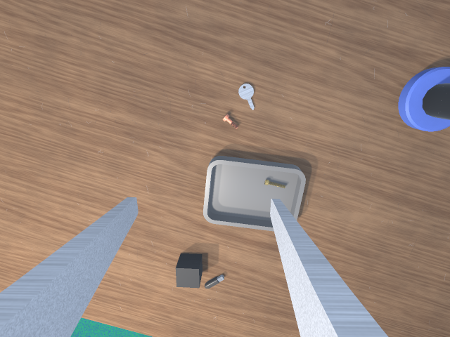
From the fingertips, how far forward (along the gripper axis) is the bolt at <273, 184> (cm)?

approx. 29.4 centimeters

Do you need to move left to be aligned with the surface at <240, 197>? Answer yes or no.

no

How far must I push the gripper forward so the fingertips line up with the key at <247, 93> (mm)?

approx. 306 millimeters

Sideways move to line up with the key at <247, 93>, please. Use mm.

right: 39 millimeters

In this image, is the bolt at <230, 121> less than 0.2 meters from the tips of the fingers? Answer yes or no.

no

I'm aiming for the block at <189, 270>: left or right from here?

left

